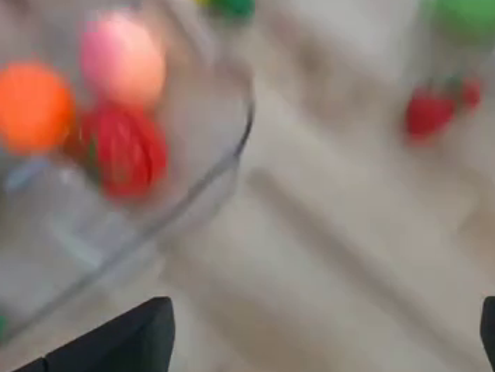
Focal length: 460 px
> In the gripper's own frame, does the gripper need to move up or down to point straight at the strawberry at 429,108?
Go up.
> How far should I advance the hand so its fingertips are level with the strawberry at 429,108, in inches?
It's 8.2 in.
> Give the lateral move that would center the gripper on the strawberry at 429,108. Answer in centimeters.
7.5 cm to the right, roughly.
